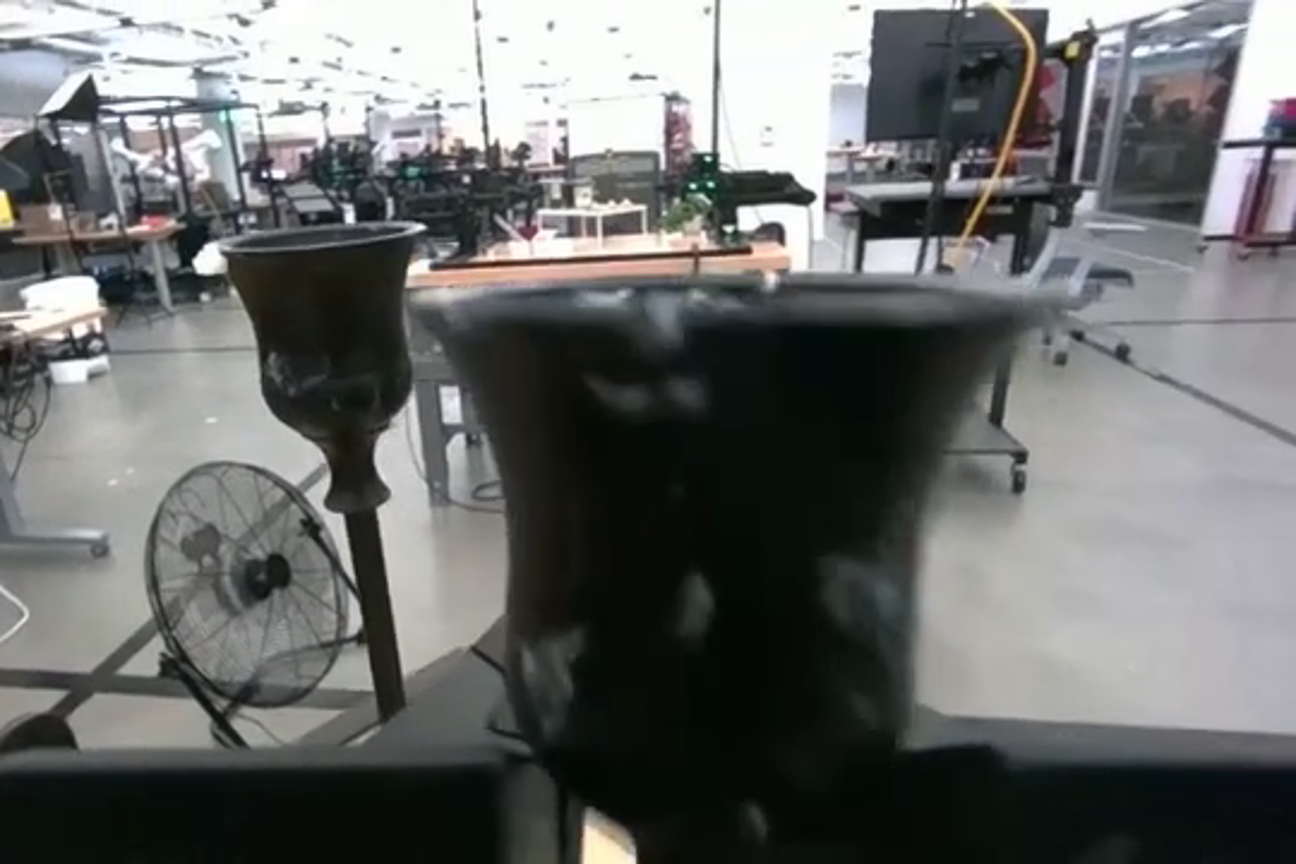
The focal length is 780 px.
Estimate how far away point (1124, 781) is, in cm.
3.5
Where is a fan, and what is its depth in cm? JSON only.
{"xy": [250, 586], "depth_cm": 165.4}
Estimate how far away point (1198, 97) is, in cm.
530.5
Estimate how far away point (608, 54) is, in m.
4.607
